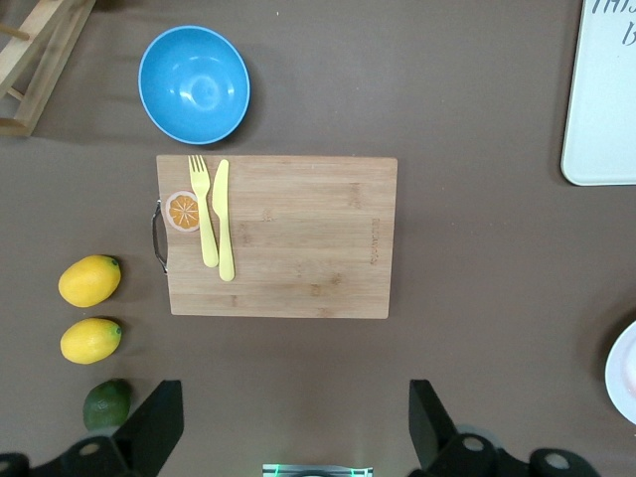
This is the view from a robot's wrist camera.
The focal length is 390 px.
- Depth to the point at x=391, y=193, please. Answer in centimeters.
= 53.1
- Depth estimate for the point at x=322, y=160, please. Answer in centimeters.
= 52.0
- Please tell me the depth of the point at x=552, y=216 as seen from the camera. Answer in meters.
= 0.551
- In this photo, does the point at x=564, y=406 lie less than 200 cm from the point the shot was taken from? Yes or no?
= yes
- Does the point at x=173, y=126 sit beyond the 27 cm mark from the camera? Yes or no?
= yes
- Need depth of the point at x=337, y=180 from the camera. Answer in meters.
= 0.526
